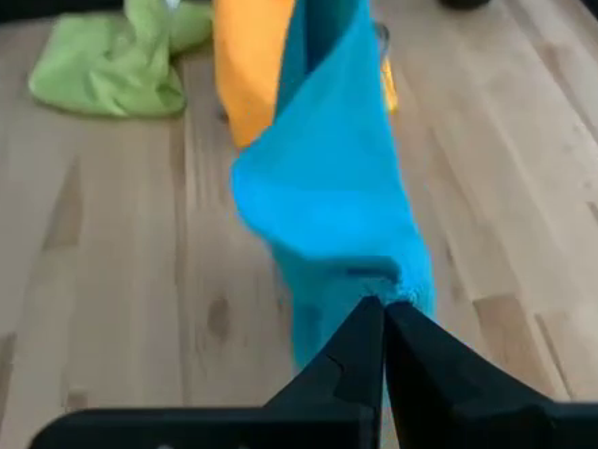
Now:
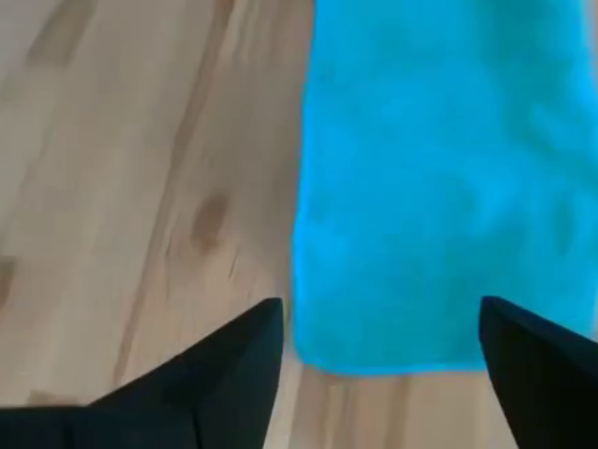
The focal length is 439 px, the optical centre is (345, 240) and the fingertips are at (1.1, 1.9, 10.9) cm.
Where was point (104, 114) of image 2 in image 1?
[116, 272]
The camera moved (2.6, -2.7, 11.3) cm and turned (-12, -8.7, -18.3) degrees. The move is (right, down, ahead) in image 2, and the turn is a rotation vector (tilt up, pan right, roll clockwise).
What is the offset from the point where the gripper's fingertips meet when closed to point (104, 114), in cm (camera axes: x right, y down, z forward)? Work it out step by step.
In image 1: (116, 272)
Lens distortion: small
Corrected for the turn = (116, 272) rotated by (12, 8.7, 18.3) degrees = (206, 121)
Disparity in x = 206 − 104 = 102 px
Pixels from centre = 206 − 345 = -139 px
Depth = (focal length × move right − pixels from centre × move ahead) / disparity = (439 × 2.6 − (-139) × 11.3) / 102 = (1141.4 − (-1570.7)) / 102 = 2712.1 / 102 = 26.6 cm
Right of the camera = (x − centre x) × depth / focal length = (104 − 345) × 26.6 / 439 = -14.6 cm
Down from the camera = (y − centre y) × depth / focal length = (114 − 240) × 26.6 / 439 = -7.6 cm
Offset = (right, down, depth) − fingertips = (-14.6, -7.6, 26.6) − (1.1, 1.9, 10.9) = (-15.7, -9.5, 15.7) cm
Would the fingertips close on that exact spot? no
